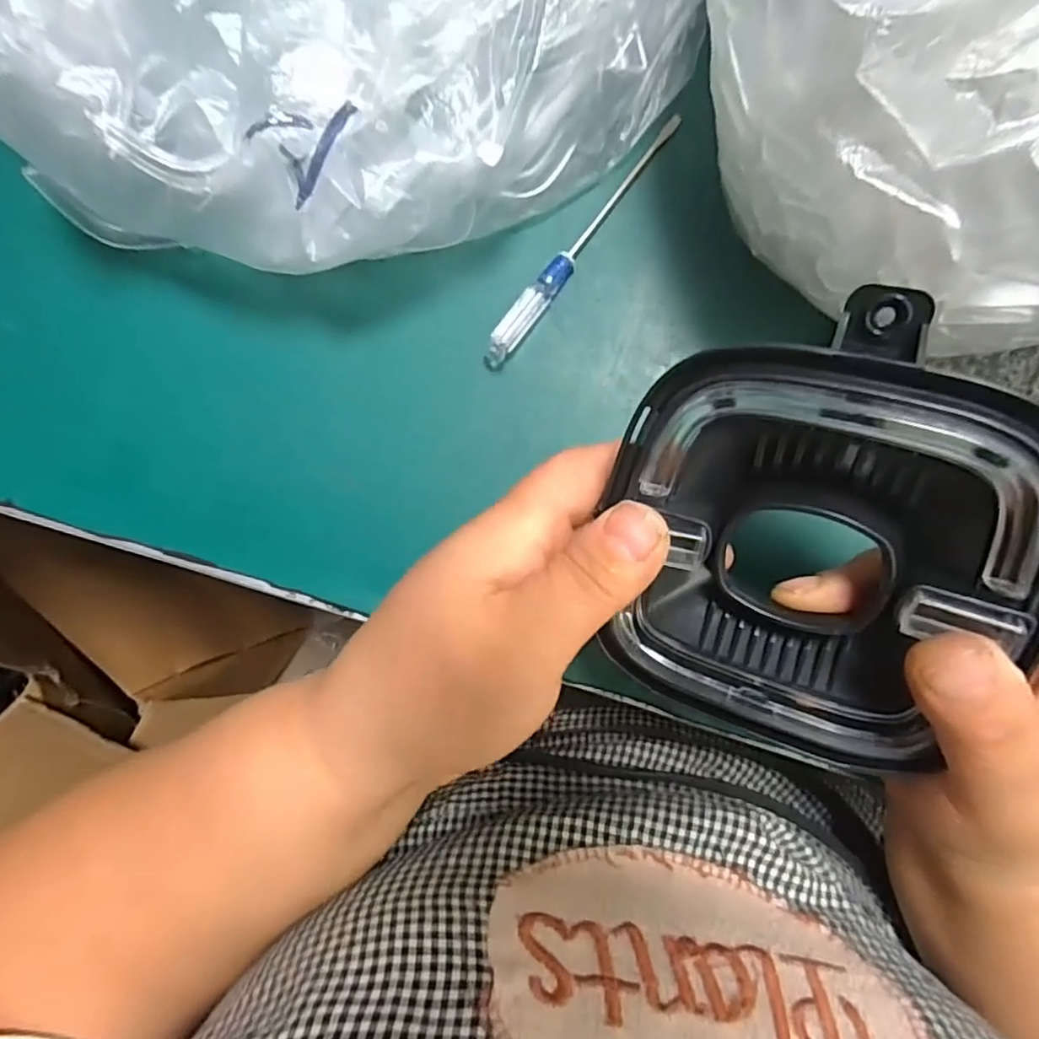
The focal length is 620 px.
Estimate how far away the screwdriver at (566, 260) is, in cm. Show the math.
Edges: (679, 115), (485, 365)
Physical span parallel to the image plane ≈ 13.4 cm
Apparent span = √((679 - 485)² + (365 - 115)²) = 316 px
Depth = focal length × physical span / apparent span = 620 × 13.4 / 316 = 26.3 cm
